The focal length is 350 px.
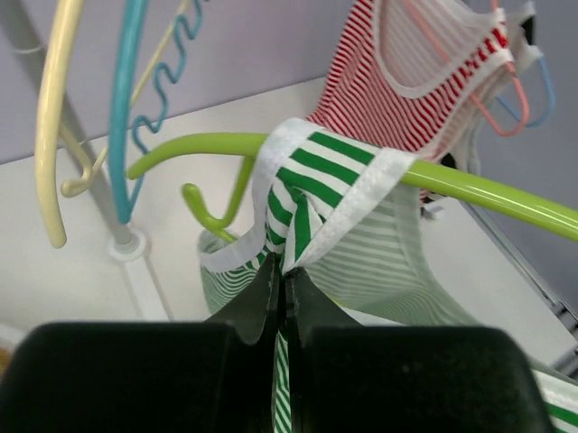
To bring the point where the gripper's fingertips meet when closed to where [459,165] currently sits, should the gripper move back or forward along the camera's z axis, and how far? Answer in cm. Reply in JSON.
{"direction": "forward", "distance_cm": 26.7}

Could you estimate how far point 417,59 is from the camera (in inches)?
16.33

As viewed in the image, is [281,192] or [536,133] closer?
[281,192]

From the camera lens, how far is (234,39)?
623 mm

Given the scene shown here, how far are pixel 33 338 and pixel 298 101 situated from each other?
0.78 metres

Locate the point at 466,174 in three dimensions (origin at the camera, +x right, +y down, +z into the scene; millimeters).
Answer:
(59, -15, 117)

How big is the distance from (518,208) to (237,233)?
1.642 ft

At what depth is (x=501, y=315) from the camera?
57.3 cm

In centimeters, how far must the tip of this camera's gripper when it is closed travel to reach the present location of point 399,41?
41.1

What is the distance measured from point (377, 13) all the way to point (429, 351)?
544 millimetres

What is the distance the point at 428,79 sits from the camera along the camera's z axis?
397 millimetres

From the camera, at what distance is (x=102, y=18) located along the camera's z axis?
19.29 inches

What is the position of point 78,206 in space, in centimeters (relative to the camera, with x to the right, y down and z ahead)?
(-35.0, -2.3, 57.5)

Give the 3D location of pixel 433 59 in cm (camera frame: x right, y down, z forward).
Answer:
(15.9, -17.8, 38.6)

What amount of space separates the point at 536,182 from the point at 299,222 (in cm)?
64.9

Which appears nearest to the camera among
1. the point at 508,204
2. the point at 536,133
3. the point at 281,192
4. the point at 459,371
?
the point at 459,371

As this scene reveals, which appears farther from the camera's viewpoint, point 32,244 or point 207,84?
point 207,84

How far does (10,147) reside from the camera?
583 mm

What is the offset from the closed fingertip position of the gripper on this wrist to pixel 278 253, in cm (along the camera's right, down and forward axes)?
(-0.3, -0.5, -0.2)

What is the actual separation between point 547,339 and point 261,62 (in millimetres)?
707

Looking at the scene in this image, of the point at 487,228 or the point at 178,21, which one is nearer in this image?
the point at 178,21

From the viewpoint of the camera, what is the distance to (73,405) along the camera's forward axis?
0.097 feet

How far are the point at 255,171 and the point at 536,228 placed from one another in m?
0.66

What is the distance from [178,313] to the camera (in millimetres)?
511

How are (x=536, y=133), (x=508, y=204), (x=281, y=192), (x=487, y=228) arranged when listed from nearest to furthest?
(x=508, y=204), (x=281, y=192), (x=536, y=133), (x=487, y=228)

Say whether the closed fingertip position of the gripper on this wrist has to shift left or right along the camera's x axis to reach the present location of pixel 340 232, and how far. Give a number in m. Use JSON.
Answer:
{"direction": "right", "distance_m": 0.019}

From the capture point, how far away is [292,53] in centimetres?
71.6
